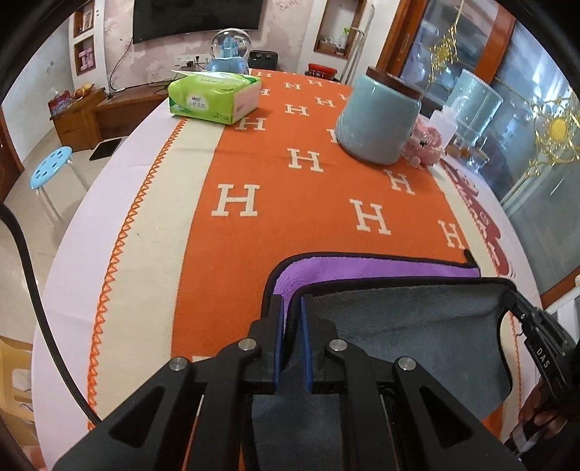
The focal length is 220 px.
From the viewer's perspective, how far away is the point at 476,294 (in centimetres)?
19.1

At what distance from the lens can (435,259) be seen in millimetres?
223

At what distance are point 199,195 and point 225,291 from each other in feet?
0.361

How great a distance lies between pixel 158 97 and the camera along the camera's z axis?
118.6 centimetres

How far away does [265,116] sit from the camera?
337mm

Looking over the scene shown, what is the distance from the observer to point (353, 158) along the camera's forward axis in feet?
1.008

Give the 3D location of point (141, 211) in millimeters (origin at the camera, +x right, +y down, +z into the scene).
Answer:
(-153, -36, 193)

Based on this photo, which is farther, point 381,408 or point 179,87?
point 179,87

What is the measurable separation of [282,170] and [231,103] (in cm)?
13.6

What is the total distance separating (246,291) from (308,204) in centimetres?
11.6

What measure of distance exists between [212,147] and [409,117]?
0.276 m

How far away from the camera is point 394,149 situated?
0.944 ft

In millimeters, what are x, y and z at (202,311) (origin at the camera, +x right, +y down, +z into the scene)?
(-66, 50, 156)

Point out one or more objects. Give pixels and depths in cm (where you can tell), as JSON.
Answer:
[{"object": "teal jar", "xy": [379, 118], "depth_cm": 24.8}, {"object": "snow globe", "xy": [230, 51]}, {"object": "orange H-patterned table runner", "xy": [290, 203], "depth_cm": 23.2}, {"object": "green tissue pack", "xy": [214, 96], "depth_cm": 26.1}, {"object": "towel", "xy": [417, 326], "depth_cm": 16.7}]

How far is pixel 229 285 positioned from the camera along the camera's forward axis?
0.172 m

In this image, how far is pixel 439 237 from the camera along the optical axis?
0.254m

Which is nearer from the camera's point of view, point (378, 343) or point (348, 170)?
point (378, 343)

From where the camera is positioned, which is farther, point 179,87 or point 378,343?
point 179,87
